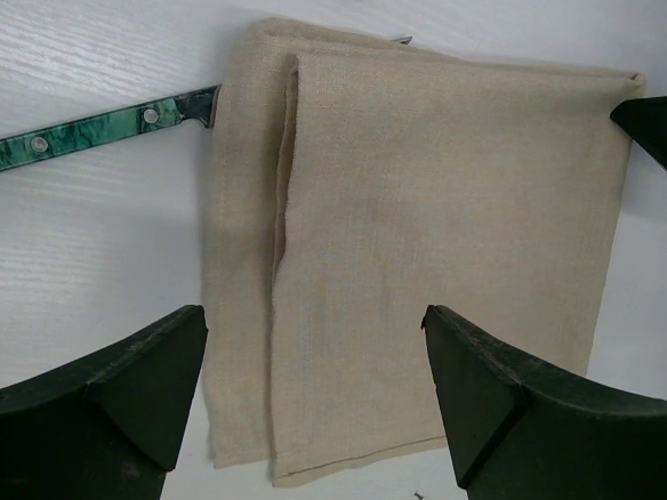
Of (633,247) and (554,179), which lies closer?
(554,179)

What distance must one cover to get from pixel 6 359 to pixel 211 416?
0.11 meters

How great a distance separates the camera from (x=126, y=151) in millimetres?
203

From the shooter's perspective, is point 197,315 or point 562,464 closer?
point 562,464

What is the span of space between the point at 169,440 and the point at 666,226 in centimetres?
37.1

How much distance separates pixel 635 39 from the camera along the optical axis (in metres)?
0.28

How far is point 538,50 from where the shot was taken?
10.15 inches

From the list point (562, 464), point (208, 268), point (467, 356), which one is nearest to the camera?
point (562, 464)

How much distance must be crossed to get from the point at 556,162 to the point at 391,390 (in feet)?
0.58

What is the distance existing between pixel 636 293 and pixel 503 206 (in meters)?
0.16

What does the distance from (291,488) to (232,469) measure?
4.5cm

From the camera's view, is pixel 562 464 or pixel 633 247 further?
pixel 633 247

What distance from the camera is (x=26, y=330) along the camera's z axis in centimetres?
20.8

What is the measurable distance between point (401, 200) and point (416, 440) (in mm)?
172

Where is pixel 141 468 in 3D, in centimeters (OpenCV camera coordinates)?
(-4.4, 5.0, 9.9)

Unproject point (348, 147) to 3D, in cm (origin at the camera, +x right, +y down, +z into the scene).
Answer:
(0.8, -5.0, 22.4)

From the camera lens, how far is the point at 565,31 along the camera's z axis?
0.26 m

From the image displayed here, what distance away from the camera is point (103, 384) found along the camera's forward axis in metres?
0.08

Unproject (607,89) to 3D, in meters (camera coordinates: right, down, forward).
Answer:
(0.165, -0.097, 0.270)

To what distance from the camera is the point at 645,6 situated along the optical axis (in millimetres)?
274

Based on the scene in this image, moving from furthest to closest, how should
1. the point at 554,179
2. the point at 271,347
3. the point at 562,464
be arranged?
the point at 554,179 > the point at 271,347 > the point at 562,464

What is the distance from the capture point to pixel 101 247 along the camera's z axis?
0.688ft

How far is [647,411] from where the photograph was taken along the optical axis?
0.191ft
